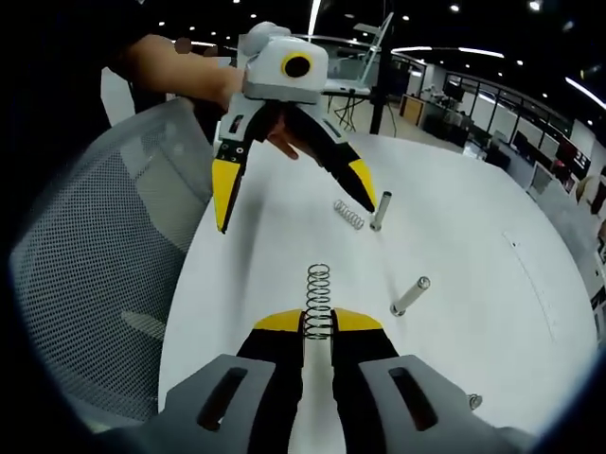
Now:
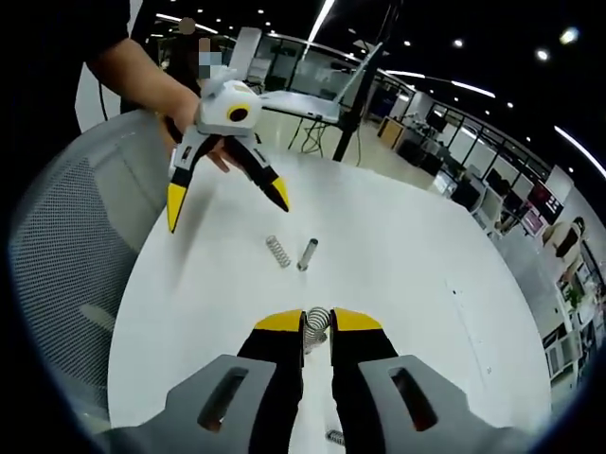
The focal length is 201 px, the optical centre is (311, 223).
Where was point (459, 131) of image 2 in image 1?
[478, 98]
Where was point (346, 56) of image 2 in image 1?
[349, 42]
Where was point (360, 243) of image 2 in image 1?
[421, 203]
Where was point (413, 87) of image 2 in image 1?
[422, 61]
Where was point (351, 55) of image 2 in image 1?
[355, 40]
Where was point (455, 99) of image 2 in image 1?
[467, 66]
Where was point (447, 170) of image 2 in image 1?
[474, 140]
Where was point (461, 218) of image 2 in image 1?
[501, 179]
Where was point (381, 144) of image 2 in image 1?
[405, 122]
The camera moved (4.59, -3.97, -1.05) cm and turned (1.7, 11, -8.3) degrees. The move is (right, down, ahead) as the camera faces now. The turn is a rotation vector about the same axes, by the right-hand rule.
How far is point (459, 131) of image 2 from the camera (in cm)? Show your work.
Match in image 1: (478, 98)
Lens distortion: too large to triangulate
Depth by eye ≈ 412.0 cm
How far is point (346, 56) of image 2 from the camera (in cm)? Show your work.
Match in image 1: (349, 42)
Lens distortion: too large to triangulate
Depth by eye ≈ 399.2 cm
